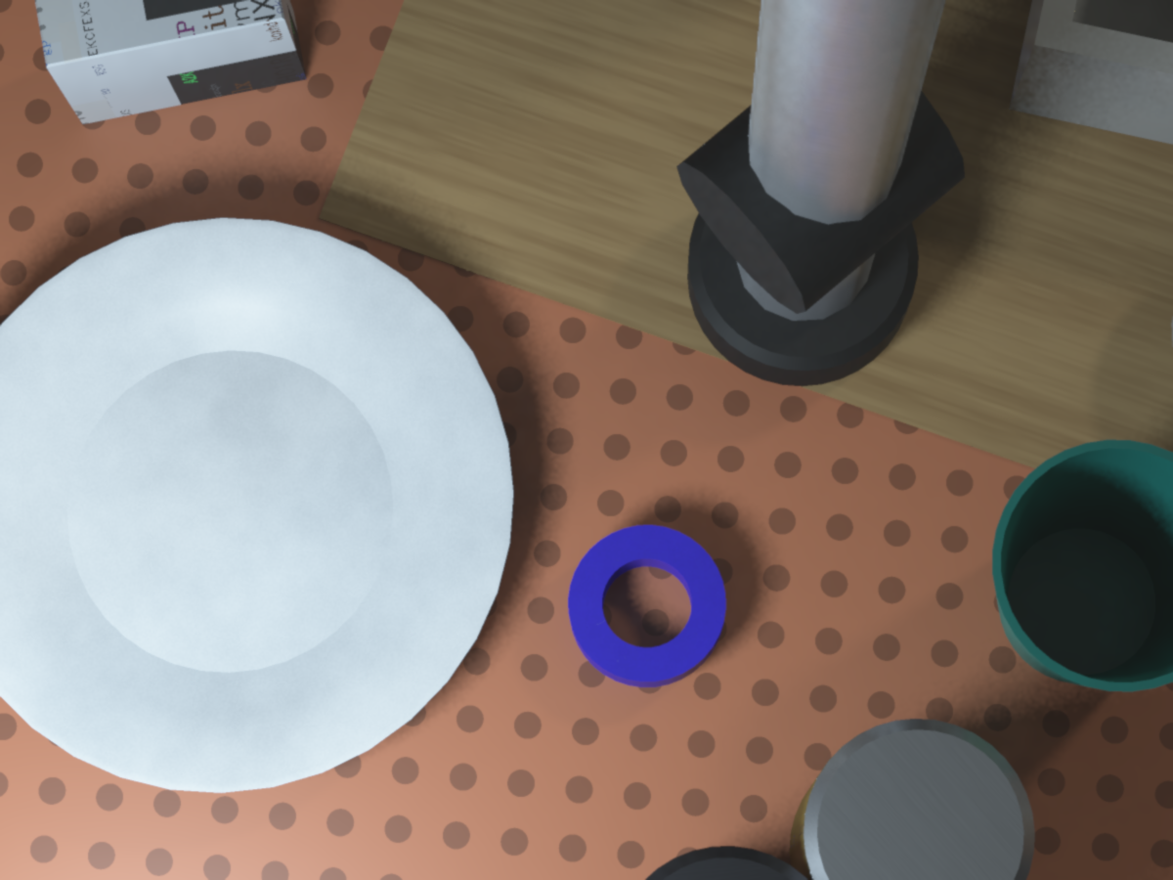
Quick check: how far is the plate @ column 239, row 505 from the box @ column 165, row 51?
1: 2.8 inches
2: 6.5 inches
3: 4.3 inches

2

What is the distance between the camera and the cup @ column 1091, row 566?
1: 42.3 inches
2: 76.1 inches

1

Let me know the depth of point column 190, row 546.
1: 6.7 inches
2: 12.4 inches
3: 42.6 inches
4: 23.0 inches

3

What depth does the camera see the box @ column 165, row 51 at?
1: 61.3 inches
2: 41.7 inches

2

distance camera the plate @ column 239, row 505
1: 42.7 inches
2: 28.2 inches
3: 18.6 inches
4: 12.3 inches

1

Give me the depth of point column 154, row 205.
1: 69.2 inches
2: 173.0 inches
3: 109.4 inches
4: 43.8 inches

4

